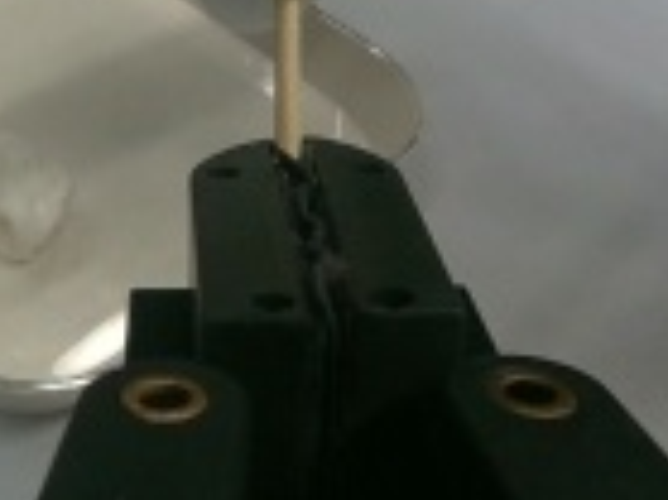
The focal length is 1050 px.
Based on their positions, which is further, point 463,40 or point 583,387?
point 463,40

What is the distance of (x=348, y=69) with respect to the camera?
0.912 ft

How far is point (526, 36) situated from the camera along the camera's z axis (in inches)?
13.40

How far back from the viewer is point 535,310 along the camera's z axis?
0.258 meters

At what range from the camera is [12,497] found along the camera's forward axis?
185 millimetres

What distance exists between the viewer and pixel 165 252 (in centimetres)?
23.3

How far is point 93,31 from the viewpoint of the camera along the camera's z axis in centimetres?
27.8

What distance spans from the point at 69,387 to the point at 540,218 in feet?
0.469

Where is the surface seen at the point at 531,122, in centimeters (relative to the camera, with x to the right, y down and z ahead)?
(5.5, -3.7, 30.9)

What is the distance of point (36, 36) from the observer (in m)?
0.270

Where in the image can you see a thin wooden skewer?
[285, 64]

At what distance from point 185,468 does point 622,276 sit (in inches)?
8.82

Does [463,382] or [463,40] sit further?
[463,40]

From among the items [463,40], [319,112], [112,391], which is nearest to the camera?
[112,391]

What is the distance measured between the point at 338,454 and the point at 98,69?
0.677 feet

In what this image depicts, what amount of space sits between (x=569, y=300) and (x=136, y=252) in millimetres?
106

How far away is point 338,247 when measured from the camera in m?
0.088

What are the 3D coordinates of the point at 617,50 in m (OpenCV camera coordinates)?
(0.090, -0.065, 0.349)
